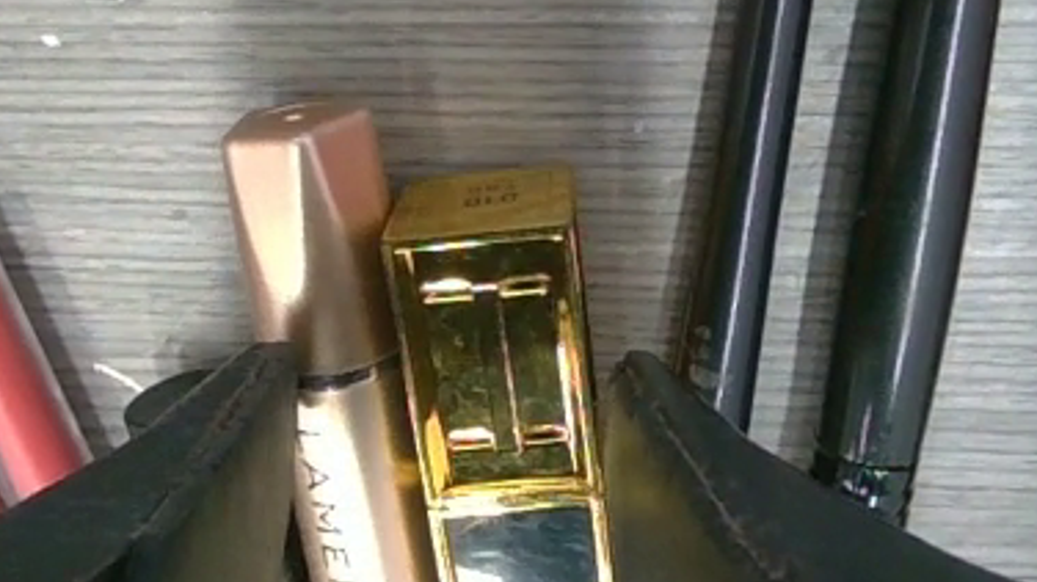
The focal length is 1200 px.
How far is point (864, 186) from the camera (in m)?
0.150
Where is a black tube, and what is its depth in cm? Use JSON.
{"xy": [933, 216], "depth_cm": 14.5}
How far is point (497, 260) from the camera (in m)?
0.143
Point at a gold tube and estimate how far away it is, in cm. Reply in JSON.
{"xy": [486, 227], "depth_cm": 14.4}
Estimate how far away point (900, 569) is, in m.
0.079
